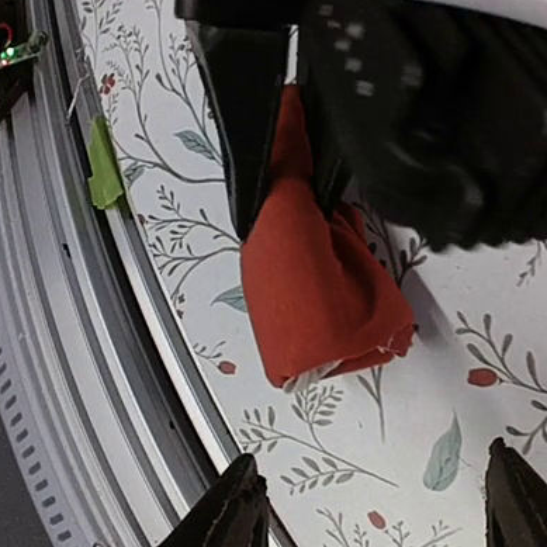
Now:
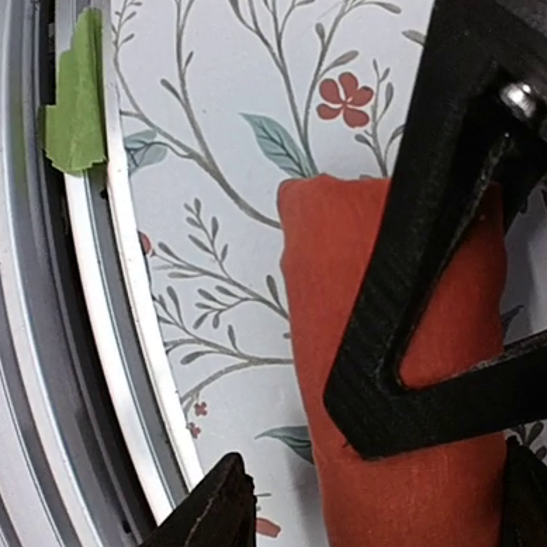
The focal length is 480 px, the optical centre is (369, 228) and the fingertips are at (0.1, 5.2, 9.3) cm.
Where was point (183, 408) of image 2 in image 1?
[173, 302]
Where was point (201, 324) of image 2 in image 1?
[174, 249]
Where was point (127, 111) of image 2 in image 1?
[122, 157]
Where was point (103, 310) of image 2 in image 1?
[136, 275]
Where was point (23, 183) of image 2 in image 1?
[83, 225]
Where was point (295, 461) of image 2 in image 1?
[234, 313]
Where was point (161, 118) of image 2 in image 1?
[138, 153]
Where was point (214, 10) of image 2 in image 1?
[151, 88]
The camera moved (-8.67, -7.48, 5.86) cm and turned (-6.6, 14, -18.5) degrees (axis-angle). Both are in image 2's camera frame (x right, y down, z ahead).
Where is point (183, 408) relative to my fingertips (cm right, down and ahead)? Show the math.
Same point in image 1: (173, 302)
Lens distortion: large, but it has little effect on this depth
With the camera's turn undone = (173, 302) rotated by (6.6, -14, 18.5) degrees = (14, 158)
Disparity in y = 158 - 408 = -250 px
Pixels from centre = 158 - 228 = -70 px
Depth = (focal length * move down - pixels from centre * move ahead) / disparity = (480 * (-7.48) - (-70) * 5.86) / (-250) = (-3590.4 - (-410.2)) / (-250) = -3180.2 / (-250) = 12.7 cm
Right of the camera ~ -5.5 cm
Down from the camera ~ 5.3 cm
From the fingertips = (right, down, depth) - fingertips = (-5.5, 5.3, 12.7) - (0.1, 5.2, 9.3) = (-5.6, 0.1, 3.4) cm
Would the fingertips close on that exact spot? no
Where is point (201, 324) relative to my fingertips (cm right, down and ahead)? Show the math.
Same point in image 1: (174, 249)
Lens distortion: large, but it has little effect on this depth
With the camera's turn undone = (174, 249) rotated by (6.6, -14, 18.5) degrees = (32, 99)
Disparity in y = 99 - 324 = -225 px
Pixels from centre = 99 - 228 = -129 px
Depth = (focal length * move down - pixels from centre * move ahead) / disparity = (480 * (-7.48) - (-129) * 5.86) / (-225) = (-3590.4 - (-755.94)) / (-225) = -2834.46 / (-225) = 12.6 cm
Right of the camera ~ -4.7 cm
Down from the camera ~ 2.6 cm
From the fingertips = (right, down, depth) - fingertips = (-4.7, 2.6, 12.6) - (0.1, 5.2, 9.3) = (-4.8, -2.6, 3.3) cm
Would the fingertips close on that exact spot? no
